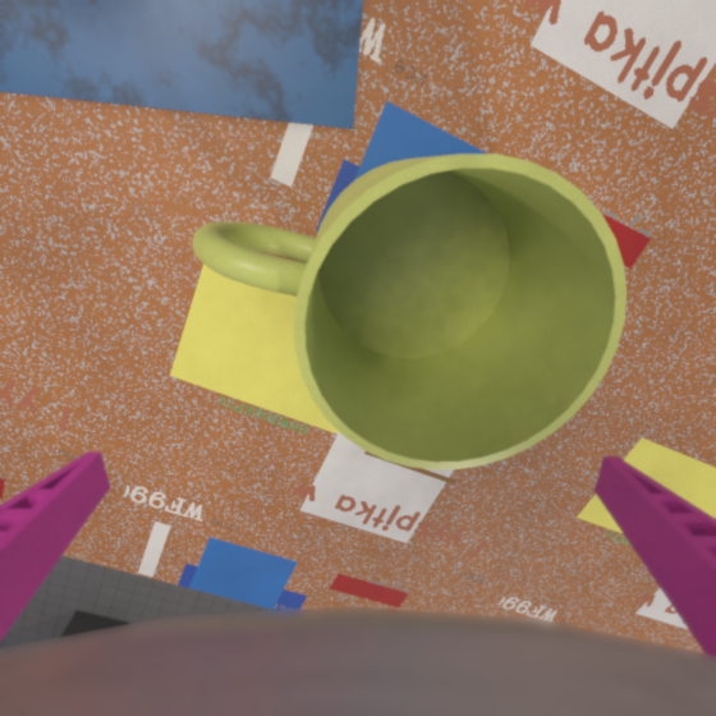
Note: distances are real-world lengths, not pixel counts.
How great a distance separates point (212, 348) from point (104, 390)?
2.36 inches

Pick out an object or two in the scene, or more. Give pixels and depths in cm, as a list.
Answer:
- mug (444, 304): 20.0 cm

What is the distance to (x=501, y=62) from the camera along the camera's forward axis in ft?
0.544

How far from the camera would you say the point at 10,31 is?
0.155 meters

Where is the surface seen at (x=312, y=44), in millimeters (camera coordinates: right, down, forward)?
(-17, -115, 160)

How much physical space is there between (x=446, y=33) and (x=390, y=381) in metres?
0.133

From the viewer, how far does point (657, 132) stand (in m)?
0.177

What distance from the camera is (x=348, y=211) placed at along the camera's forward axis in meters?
0.105

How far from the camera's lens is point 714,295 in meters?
0.207

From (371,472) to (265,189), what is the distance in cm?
15.3

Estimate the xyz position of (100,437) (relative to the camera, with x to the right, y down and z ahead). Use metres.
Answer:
(-0.133, 0.041, 0.226)

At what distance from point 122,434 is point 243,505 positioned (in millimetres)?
76

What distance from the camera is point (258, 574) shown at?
0.270 metres

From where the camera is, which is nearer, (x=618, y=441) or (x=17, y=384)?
(x=17, y=384)

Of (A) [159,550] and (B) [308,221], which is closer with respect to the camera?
(B) [308,221]

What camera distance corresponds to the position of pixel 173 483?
24.0 centimetres

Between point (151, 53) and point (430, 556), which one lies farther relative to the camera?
point (430, 556)

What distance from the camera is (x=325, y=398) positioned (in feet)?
0.417
